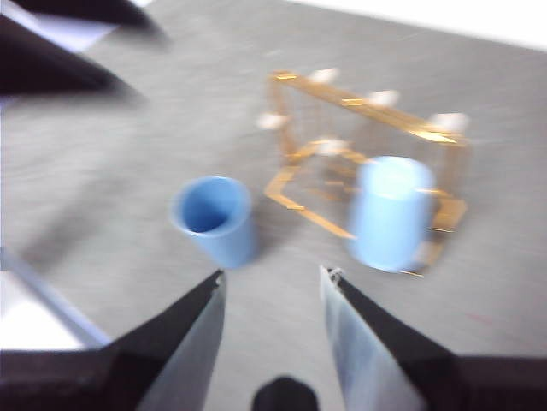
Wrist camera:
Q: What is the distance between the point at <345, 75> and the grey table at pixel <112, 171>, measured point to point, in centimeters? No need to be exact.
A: 43 centimeters
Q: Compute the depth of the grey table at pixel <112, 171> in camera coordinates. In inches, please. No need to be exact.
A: 25 inches
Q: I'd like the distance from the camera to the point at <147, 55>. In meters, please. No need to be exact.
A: 0.82 meters
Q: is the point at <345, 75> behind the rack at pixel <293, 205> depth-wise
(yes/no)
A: Yes
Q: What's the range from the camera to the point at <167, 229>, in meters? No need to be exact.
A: 0.55 meters
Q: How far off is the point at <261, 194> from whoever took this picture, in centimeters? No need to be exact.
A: 56 centimeters
